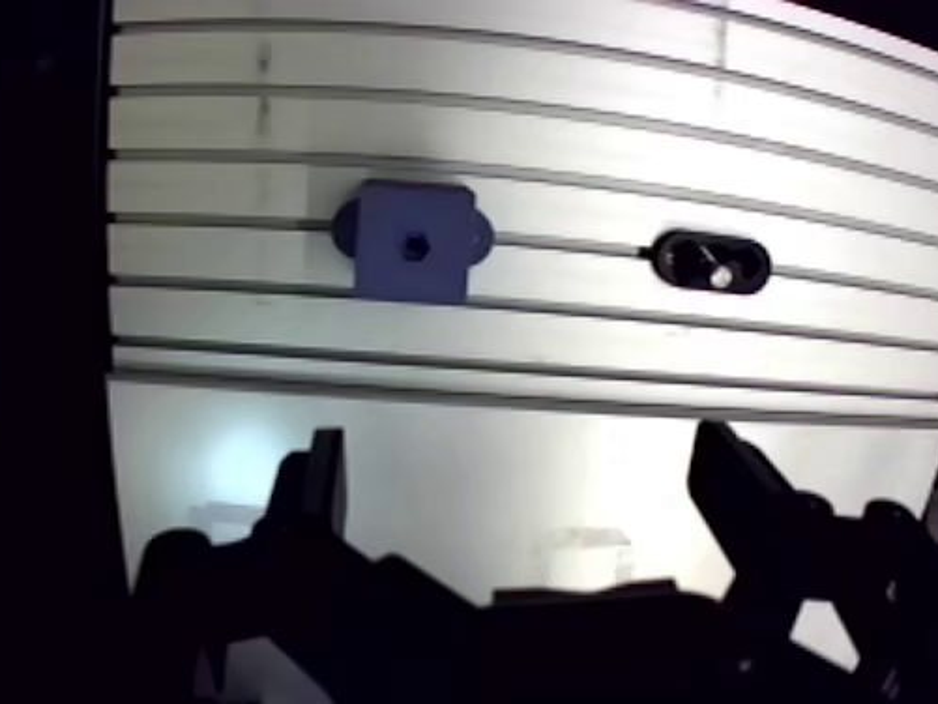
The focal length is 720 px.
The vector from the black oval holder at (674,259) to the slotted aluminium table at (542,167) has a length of 12.5 cm.
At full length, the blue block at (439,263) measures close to 11.8 cm.
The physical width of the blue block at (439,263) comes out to 7.8 cm.
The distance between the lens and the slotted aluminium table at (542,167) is 51.2 cm.
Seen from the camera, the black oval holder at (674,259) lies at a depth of 52.0 cm.
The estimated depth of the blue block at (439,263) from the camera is 46.5 cm.
